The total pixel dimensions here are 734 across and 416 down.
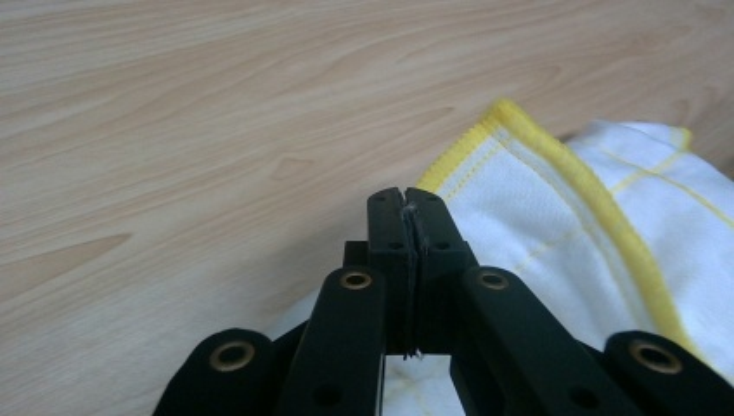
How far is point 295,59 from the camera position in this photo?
0.225 m

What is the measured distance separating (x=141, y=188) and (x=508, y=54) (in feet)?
0.783

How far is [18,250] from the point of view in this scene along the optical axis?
14.4 centimetres

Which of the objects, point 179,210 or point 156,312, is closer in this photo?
point 156,312

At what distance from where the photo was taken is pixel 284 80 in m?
0.214

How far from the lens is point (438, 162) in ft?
0.639

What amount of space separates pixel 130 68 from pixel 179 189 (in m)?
0.089

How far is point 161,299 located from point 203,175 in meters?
0.059

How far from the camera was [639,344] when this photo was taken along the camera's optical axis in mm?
58

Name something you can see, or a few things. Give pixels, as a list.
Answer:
- yellow hem (563, 174)

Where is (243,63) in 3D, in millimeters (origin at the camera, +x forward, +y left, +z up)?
(217, 72, 84)

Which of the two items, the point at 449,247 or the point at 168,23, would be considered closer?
the point at 449,247

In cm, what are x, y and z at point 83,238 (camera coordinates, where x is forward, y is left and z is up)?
(15.1, 11.4, -1.2)

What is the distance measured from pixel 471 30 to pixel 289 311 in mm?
231

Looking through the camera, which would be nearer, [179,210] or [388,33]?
[179,210]

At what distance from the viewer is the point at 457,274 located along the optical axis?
0.262ft

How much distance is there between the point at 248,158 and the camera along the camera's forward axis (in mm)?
182

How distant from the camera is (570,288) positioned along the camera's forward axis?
0.525 ft
